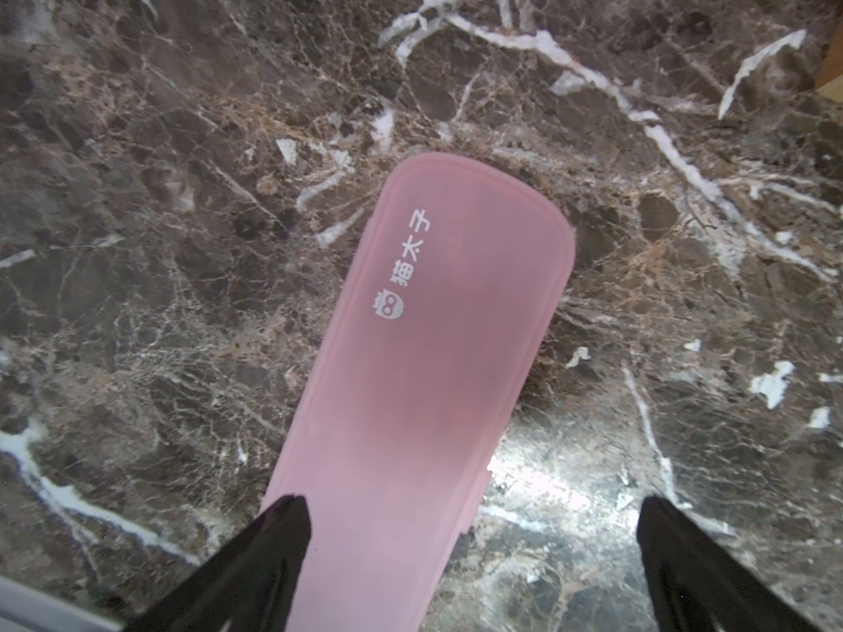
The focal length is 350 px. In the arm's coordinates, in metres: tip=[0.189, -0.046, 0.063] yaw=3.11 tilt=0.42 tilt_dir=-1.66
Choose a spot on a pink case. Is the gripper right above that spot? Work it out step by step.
Pink case: pixel (431, 384)
Spot straight below the gripper: (469, 455)
Error right in the picture ~ -0.014 m
Error up in the picture ~ 0.025 m
Picture right, in the arm's axes = (cos(yaw), sin(yaw)) = (cos(3.11), sin(3.11)) = (-1.000, 0.032)
Picture up, in the arm's axes = (-sin(yaw), cos(yaw)) = (-0.032, -1.000)
Move = error right * picture right + error up * picture up = -0.014 * (-1.000, 0.032) + 0.025 * (-0.032, -1.000) = (0.013, -0.025) m
New position = tip + move = (0.189, -0.046) + (0.013, -0.025) = (0.202, -0.071) m
Length of the move = sqrt(0.013**2 + (-0.025)**2) = 0.028 m
Lined up (within 0.02 m)? 0.028 >= 0.02, so no
